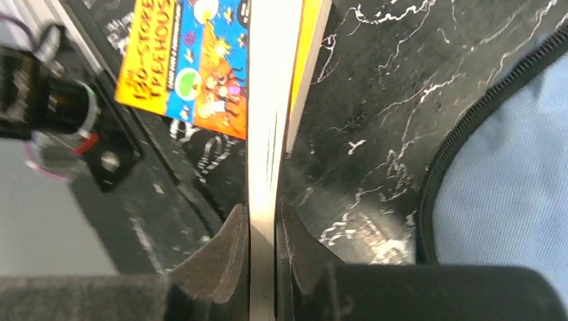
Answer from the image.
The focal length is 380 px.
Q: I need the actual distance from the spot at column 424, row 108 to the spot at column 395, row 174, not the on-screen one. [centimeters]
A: Somewhere around 5.3 centimeters.
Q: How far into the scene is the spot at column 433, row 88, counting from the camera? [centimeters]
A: Somewhere near 27.9 centimeters.
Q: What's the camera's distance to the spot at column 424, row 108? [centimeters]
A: The camera is 28.1 centimeters from the spot at column 424, row 108.
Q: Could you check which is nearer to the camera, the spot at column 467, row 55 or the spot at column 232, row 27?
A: I'd say the spot at column 467, row 55.
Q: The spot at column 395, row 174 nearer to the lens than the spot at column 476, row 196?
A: Nope
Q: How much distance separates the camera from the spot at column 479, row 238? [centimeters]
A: I'd estimate 19.2 centimeters.
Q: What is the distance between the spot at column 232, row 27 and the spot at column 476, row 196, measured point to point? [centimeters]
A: It's about 23.7 centimeters.
